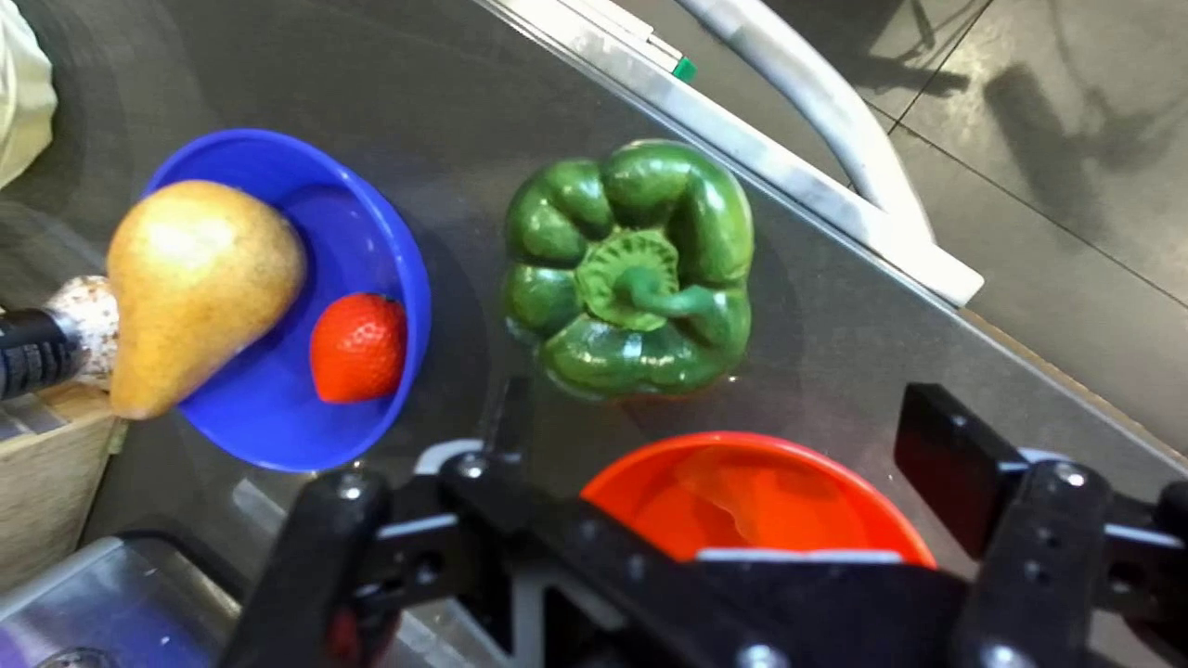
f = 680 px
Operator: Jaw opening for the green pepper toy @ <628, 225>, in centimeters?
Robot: 6.6 centimeters
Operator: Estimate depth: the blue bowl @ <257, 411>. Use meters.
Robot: 0.309 meters
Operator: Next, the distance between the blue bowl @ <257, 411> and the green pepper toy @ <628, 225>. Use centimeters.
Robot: 21.3 centimeters
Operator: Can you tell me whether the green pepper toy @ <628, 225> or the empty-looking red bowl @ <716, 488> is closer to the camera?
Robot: the green pepper toy
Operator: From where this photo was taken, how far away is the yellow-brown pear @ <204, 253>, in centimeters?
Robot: 25.0 centimeters
